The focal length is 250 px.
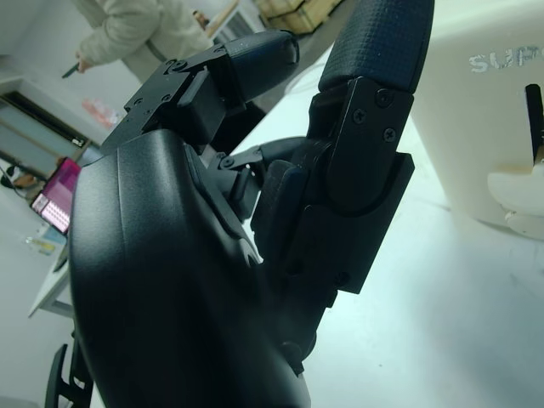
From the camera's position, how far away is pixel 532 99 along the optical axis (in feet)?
0.242

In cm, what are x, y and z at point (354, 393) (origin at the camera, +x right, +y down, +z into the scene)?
(5.7, 12.7, 16.3)

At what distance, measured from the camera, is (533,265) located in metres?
0.134

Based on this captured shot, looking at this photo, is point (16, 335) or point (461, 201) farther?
point (16, 335)

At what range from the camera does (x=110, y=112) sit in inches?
97.82

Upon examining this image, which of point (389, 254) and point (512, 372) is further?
point (389, 254)

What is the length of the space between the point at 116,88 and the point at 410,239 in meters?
2.889

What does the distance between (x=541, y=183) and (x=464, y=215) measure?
82 millimetres

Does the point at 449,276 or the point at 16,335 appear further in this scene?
the point at 16,335

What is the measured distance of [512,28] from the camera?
6.1cm

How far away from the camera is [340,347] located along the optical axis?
0.183m

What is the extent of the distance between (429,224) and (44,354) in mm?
2211

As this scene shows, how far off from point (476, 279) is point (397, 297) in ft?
0.156

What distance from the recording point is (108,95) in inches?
95.18

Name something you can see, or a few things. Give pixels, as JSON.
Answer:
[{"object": "light jacket", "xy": [140, 31]}]

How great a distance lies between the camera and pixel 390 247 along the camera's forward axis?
0.196 meters

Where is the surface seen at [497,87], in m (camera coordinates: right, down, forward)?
(0.073, -0.034, 0.077)

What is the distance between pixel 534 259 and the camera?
0.135 meters
